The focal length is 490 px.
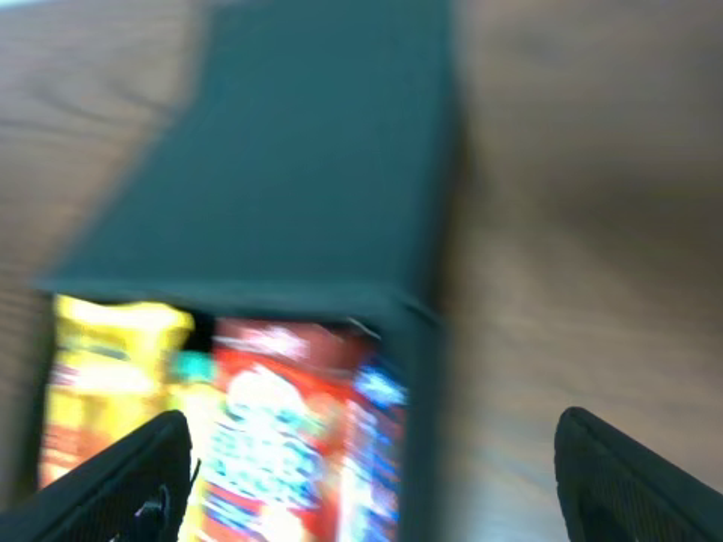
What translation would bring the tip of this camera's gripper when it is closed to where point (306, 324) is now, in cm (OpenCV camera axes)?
(-2.7, -0.9, 13.6)

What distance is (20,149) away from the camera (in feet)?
1.331

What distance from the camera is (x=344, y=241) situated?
20.9 cm

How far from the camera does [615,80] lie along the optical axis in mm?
257

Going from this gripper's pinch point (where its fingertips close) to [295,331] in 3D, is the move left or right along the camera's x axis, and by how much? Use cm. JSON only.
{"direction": "left", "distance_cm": 3.2}

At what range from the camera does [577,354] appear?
9.18 inches

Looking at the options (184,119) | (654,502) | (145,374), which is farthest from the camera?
(184,119)

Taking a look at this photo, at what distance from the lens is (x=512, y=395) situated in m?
0.239

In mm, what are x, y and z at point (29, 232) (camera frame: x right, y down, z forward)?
(-258, -30, 379)

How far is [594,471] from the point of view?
76mm

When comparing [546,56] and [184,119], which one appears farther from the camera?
[184,119]

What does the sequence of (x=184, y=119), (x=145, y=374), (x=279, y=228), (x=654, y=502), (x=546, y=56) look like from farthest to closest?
(x=184, y=119) > (x=546, y=56) > (x=145, y=374) > (x=279, y=228) > (x=654, y=502)

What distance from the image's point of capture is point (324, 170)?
24.5cm

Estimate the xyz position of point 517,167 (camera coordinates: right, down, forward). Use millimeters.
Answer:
(85, -56, 263)

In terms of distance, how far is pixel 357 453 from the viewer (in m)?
0.222

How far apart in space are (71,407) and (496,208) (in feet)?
0.784

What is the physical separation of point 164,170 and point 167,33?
162mm

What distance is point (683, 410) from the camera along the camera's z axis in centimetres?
21.4

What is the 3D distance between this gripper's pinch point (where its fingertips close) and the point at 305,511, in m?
0.139

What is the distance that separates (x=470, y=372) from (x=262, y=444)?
0.107 m

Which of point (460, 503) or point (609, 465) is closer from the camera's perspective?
point (609, 465)

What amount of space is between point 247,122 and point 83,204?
16.1 cm

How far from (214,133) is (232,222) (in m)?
0.092

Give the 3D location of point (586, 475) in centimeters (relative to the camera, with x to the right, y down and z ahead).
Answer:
(3.6, 3.3, 7.8)

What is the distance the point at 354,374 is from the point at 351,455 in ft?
0.118

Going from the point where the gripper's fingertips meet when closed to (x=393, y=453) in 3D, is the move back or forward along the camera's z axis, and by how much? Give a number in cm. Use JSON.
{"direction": "forward", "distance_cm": 12.9}

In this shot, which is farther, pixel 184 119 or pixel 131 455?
pixel 184 119
